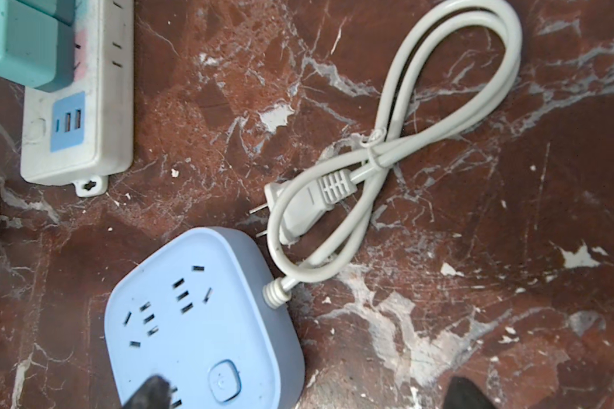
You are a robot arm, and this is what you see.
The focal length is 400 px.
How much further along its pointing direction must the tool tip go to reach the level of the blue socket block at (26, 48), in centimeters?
Approximately 18.4 cm
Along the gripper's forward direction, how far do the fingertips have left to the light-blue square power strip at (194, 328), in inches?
Approximately 3.2 in
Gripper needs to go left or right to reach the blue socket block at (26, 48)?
Left
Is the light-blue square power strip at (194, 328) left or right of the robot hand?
Left
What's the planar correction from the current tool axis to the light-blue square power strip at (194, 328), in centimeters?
5.2 cm to the left and 6.9 cm down
